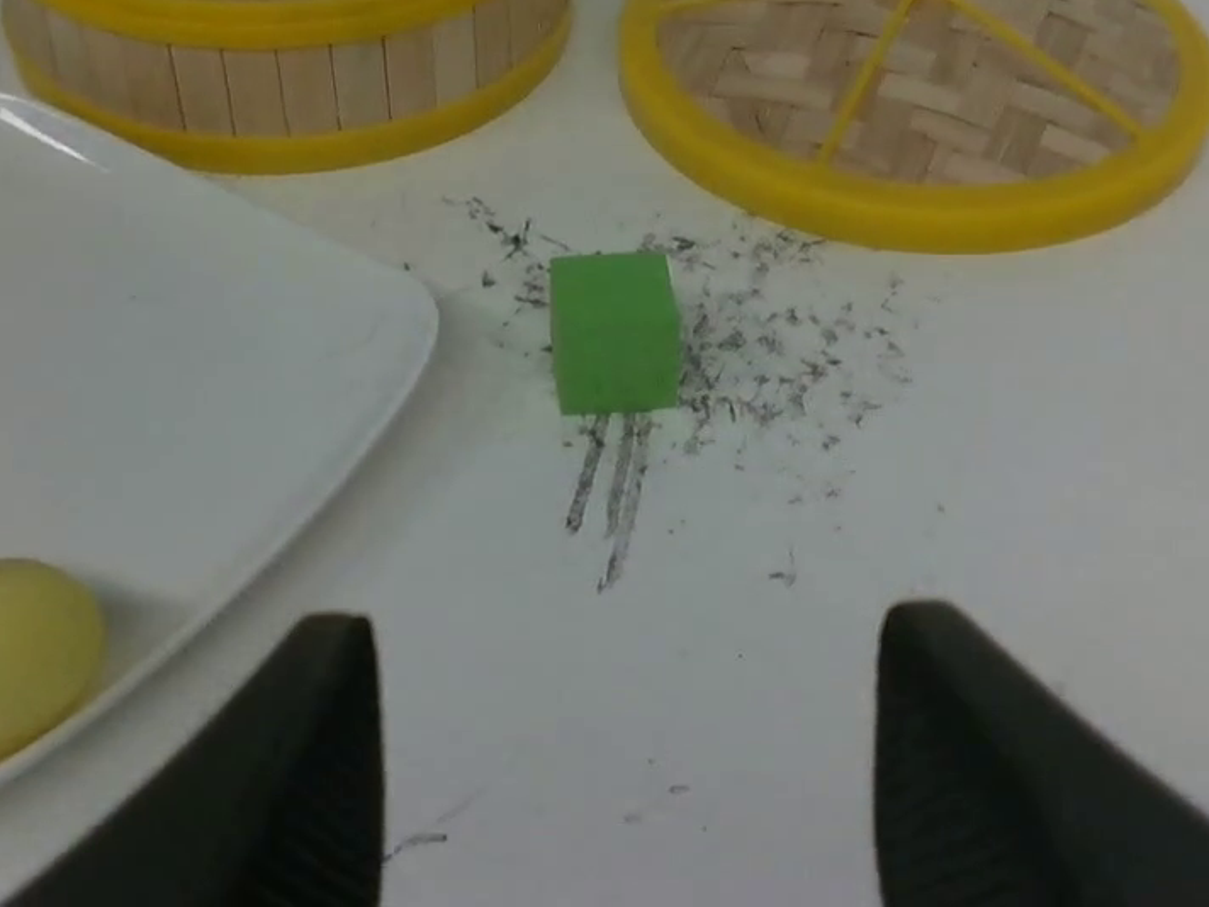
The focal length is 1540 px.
object width the cube = 3.7 cm
the cube camera distance = 44.1 cm
